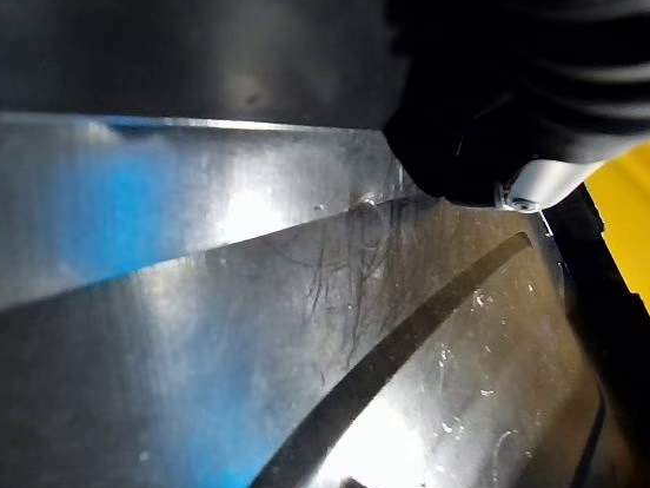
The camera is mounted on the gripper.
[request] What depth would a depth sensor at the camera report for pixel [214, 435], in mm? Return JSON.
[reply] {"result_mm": 62}
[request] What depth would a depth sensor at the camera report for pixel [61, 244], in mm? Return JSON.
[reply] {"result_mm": 80}
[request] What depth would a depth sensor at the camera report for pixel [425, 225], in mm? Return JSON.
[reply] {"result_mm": 144}
